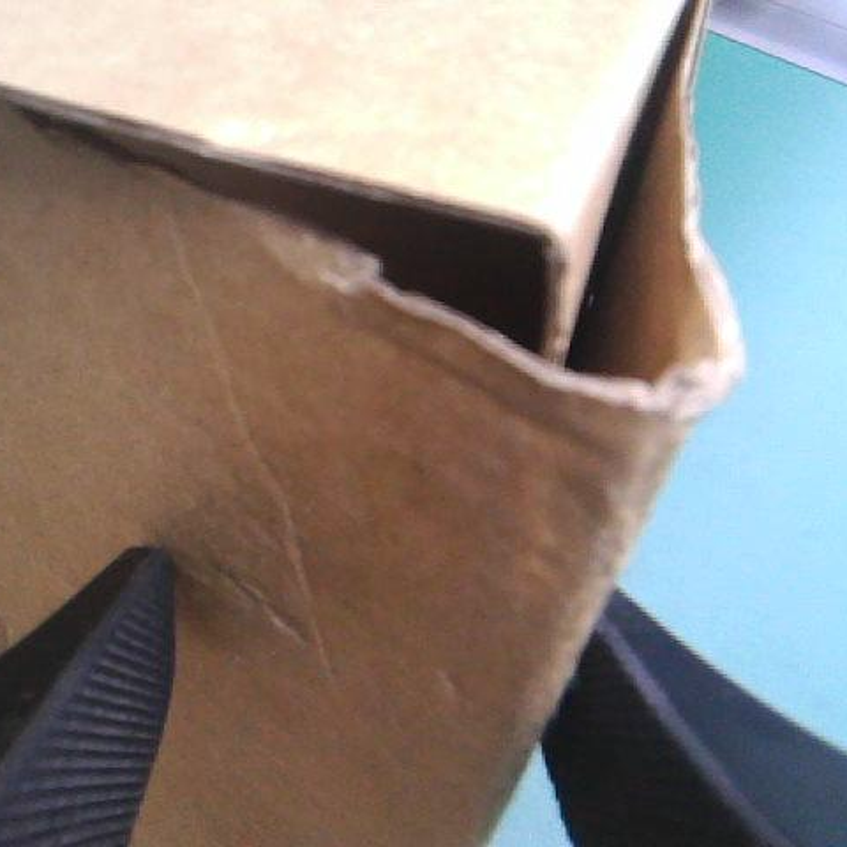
<question>Horizontal and vertical move so the jaws point at the cut brown cardboard box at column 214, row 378 (m)? Positive means right and up.</question>
<answer>(-0.016, +0.039)</answer>
<question>Camera distance of the cut brown cardboard box (m)?</question>
<answer>0.097</answer>
